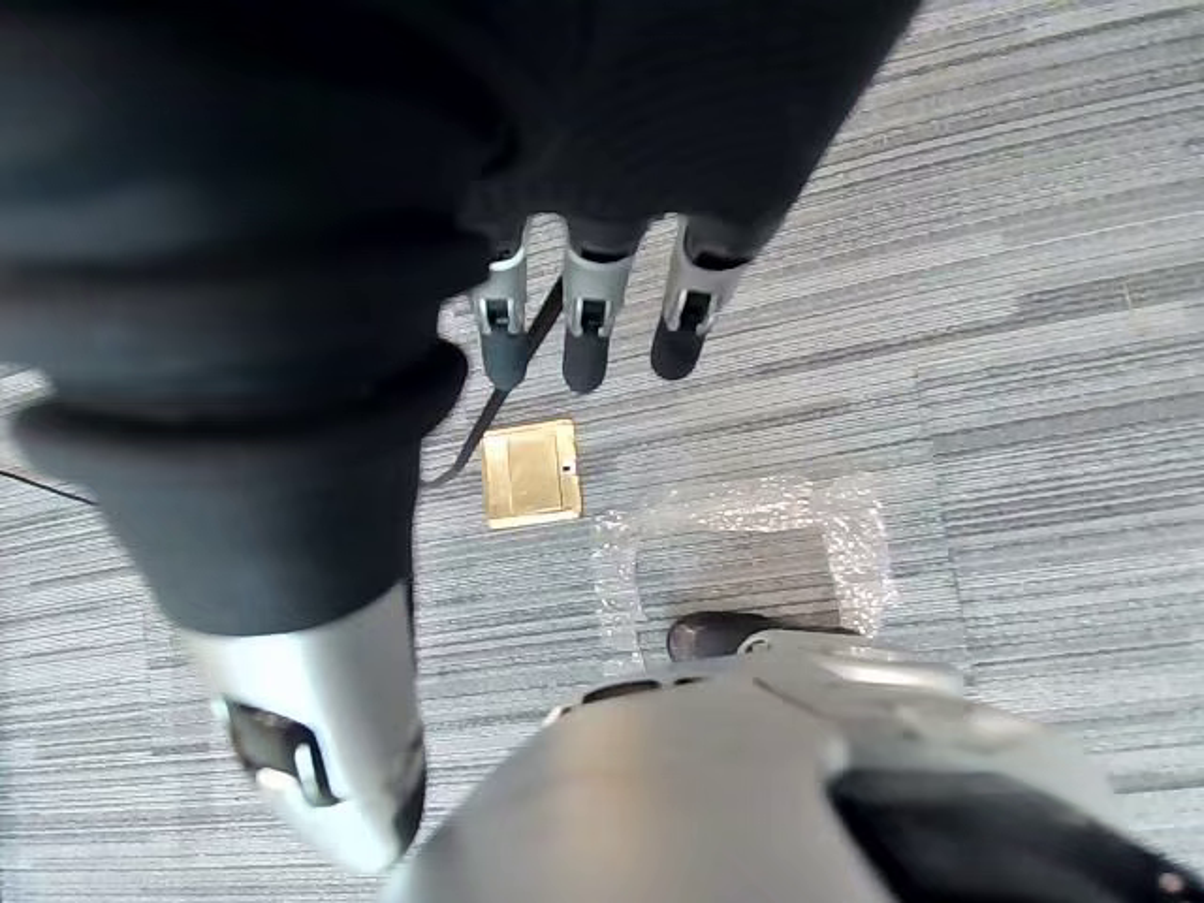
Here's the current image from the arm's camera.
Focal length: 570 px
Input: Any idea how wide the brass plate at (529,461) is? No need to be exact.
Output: 107 millimeters.
